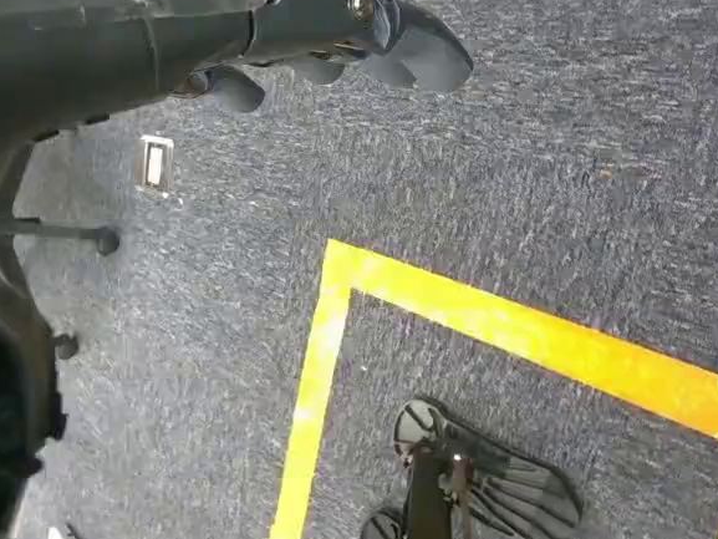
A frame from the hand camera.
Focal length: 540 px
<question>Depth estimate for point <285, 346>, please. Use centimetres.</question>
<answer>approx. 86.6 cm</answer>
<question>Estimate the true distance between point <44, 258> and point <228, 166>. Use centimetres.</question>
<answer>approx. 80.8 cm</answer>
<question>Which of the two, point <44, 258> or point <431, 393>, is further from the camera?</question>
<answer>point <44, 258></answer>
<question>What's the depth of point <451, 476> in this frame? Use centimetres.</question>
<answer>approx. 63.3 cm</answer>
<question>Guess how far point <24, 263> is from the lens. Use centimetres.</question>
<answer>approx. 148.7 cm</answer>
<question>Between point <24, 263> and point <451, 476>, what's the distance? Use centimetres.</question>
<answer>approx. 139.9 cm</answer>
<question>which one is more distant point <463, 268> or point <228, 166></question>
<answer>point <228, 166></answer>
